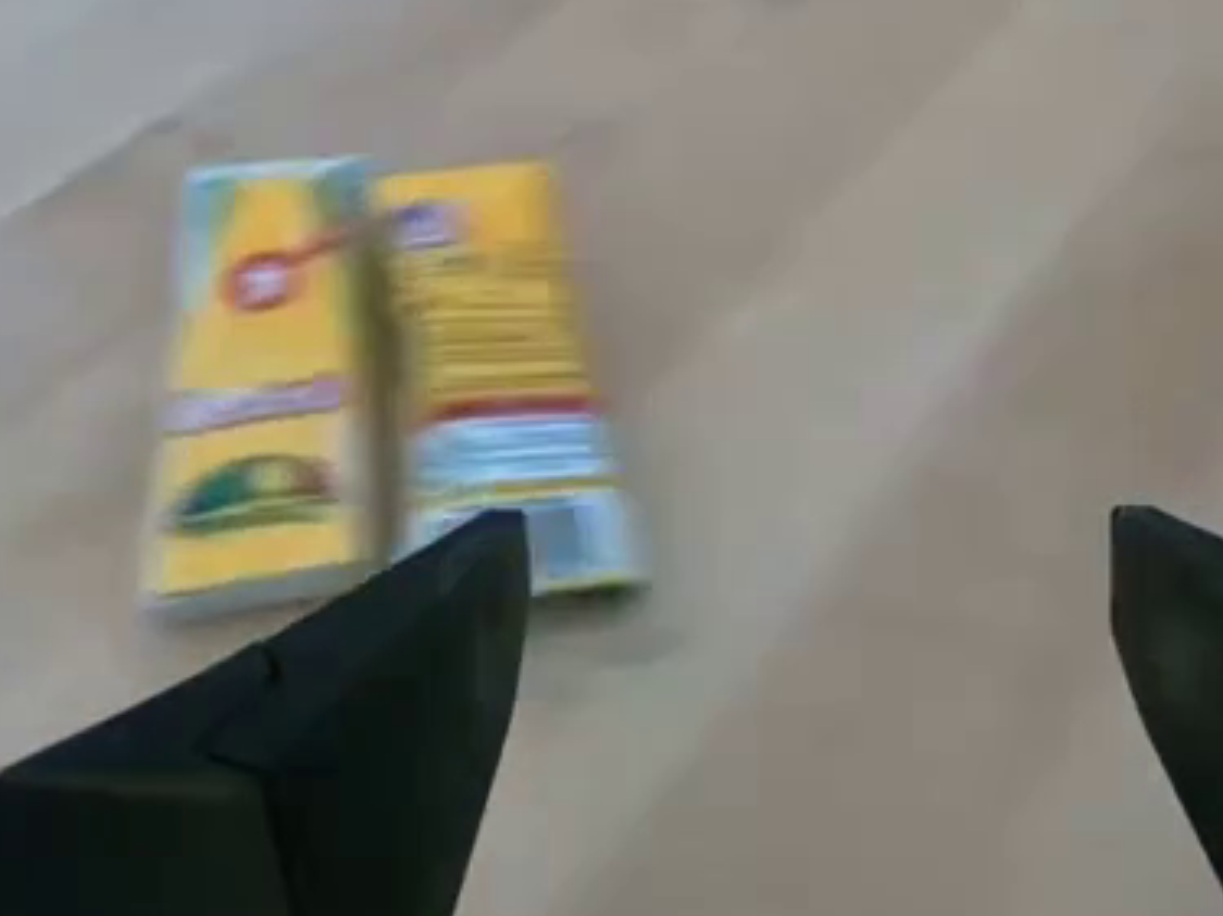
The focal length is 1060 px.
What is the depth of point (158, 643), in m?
0.172
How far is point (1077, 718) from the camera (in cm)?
17.0
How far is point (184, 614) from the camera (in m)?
0.174
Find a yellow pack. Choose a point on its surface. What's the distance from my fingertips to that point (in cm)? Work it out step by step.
Where the fingertips would meet: pixel (810, 544), depth: about 11.0 cm
Yellow pack: pixel (259, 532), depth: about 16.6 cm
Forward = object depth - fingertip depth = 16.6 - 11.0 = 5.6 cm
Right of the fingertips: about -8.2 cm
Down from the fingertips: about 0.8 cm
Total distance = sqrt(forward^2 + right^2 + down^2) = sqrt(5.6^2 + (-8.2)^2 + 0.8^2) = 10.0 cm
